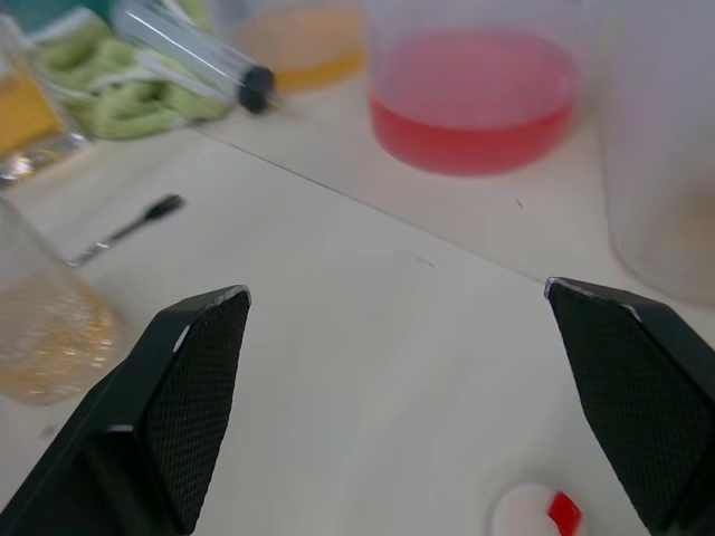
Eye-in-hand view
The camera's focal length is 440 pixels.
- Depth comparison between pixel x=626, y=228 and pixel x=563, y=494: which is farther?
= pixel x=626, y=228
- How far does the camera sit from pixel x=518, y=185, in millimeters?
= 309
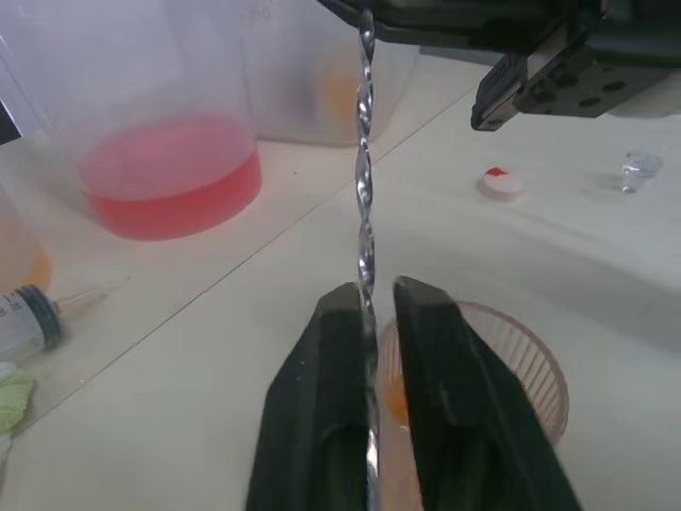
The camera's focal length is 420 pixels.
- Depth comparison between pixel x=641, y=34 and pixel x=647, y=277: which is farther?
= pixel x=647, y=277
- How far does the camera sit from pixel x=363, y=119, in millimeters?
= 127
